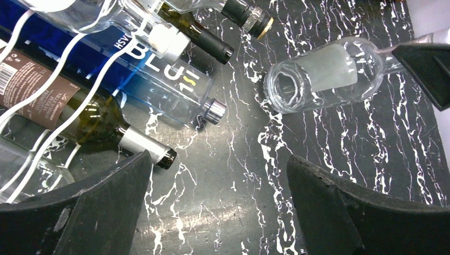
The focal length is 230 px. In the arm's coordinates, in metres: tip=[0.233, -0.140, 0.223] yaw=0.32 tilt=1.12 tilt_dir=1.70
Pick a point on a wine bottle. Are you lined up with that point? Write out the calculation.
Wine bottle: pixel (100, 126)
Going straight down, the gripper lands at: (168, 168)
Gap right in the picture ≈ -0.089 m
Gap up in the picture ≈ 0.044 m
Picture right, in the arm's axes = (cos(yaw), sin(yaw)) = (cos(0.32), sin(0.32)) = (0.949, 0.315)
Picture up, in the arm's axes = (-sin(yaw), cos(yaw)) = (-0.315, 0.949)
Move = gap right · picture right + gap up · picture up = -0.089 · (0.949, 0.315) + 0.044 · (-0.315, 0.949) = (-0.098, 0.014) m
Target = tip + move = (0.233, -0.140) + (-0.098, 0.014) = (0.135, -0.126) m
Distance to move = √((-0.098)² + 0.014²) = 0.099 m
Lined up (within 0.02 m)? 0.099 ≥ 0.02, so no
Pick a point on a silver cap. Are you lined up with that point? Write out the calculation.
Silver cap: pixel (217, 108)
Going straight down, the gripper lands at: (168, 168)
Gap right in the picture ≈ 0.058 m
Gap up in the picture ≈ 0.083 m
Picture right, in the arm's axes = (cos(yaw), sin(yaw)) = (cos(0.32), sin(0.32)) = (0.949, 0.315)
Picture up, in the arm's axes = (-sin(yaw), cos(yaw)) = (-0.315, 0.949)
Move = gap right · picture right + gap up · picture up = 0.058 · (0.949, 0.315) + 0.083 · (-0.315, 0.949) = (0.029, 0.097) m
Target = tip + move = (0.233, -0.140) + (0.029, 0.097) = (0.262, -0.043) m
Distance to move = √(0.029² + 0.097²) = 0.101 m
Lined up (within 0.02 m)? 0.101 ≥ 0.02, so no
